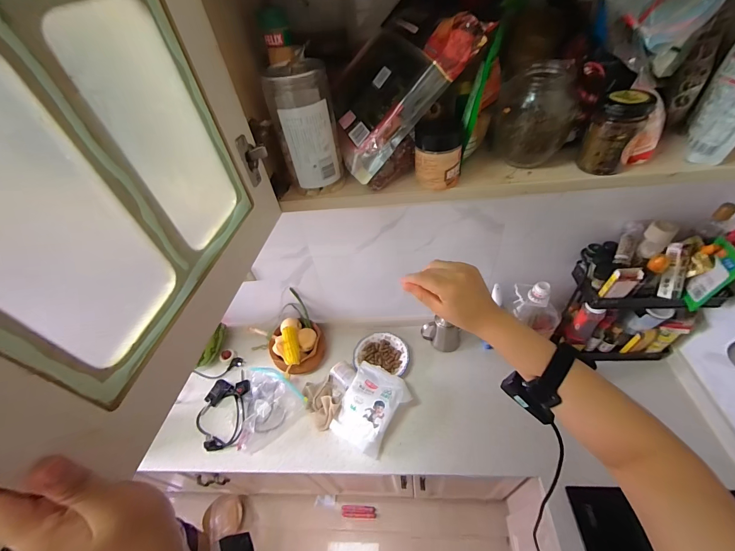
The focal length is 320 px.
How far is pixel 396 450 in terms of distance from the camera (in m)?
0.90

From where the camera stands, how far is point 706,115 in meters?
0.40

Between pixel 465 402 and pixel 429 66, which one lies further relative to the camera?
pixel 465 402

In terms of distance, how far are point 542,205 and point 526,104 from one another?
18.81 inches

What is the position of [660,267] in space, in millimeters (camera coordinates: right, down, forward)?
(699, -19, 752)

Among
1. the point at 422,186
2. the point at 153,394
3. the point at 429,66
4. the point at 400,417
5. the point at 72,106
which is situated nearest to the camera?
the point at 72,106

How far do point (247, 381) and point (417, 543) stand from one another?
0.84m

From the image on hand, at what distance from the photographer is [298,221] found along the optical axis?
0.87 metres

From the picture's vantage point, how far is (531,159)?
1.473ft

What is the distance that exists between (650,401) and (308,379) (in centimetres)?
108.3

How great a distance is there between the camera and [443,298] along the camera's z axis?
0.40m

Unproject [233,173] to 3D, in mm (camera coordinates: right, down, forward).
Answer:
(-155, -118, 364)

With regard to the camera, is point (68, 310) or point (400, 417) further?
point (400, 417)

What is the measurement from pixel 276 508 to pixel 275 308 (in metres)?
0.77

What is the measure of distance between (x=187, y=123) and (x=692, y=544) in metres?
0.55

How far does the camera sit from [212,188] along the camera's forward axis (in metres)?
0.34

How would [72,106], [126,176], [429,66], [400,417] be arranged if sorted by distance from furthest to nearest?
[400,417] > [429,66] > [126,176] > [72,106]

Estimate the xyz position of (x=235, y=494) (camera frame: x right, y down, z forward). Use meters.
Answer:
(-0.502, 0.832, 1.195)

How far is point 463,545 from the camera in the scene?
3.629 feet

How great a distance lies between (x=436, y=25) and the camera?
1.231 ft

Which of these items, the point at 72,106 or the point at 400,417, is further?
the point at 400,417

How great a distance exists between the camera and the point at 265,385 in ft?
3.24

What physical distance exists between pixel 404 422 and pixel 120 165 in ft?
3.03
